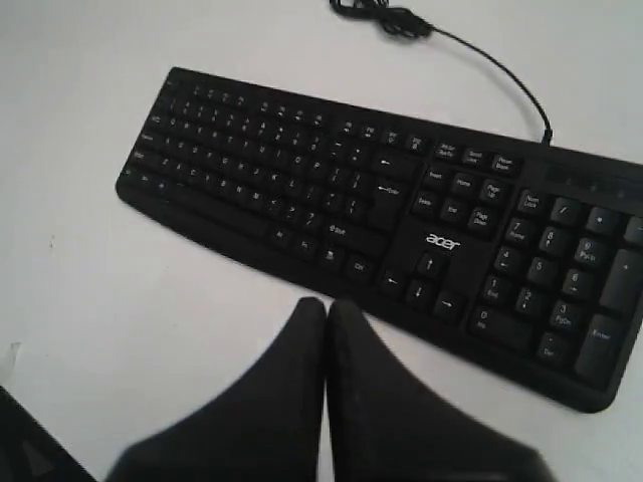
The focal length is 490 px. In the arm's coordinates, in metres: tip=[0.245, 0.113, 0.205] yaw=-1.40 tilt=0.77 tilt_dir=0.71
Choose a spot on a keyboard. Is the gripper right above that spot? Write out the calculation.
Keyboard: at (492, 245)
Spot straight below the gripper: (470, 368)
Error right in the picture: about 0.020 m
Error up in the picture: about 0.072 m
Picture right, in the arm's axes = (cos(yaw), sin(yaw)) = (cos(-1.40), sin(-1.40)) = (0.170, -0.985)
Picture up, in the arm's axes = (-sin(yaw), cos(yaw)) = (0.985, 0.170)
Move = error right * picture right + error up * picture up = 0.020 * (0.170, -0.985) + 0.072 * (0.985, 0.170) = (0.074, -0.007) m
Goal = tip + move = (0.245, 0.113) + (0.074, -0.007) = (0.319, 0.106) m
Length of the move = sqrt(0.074^2 + (-0.007)^2) = 0.074 m
Lined up (within 0.02 m)? 0.074 >= 0.02, so no
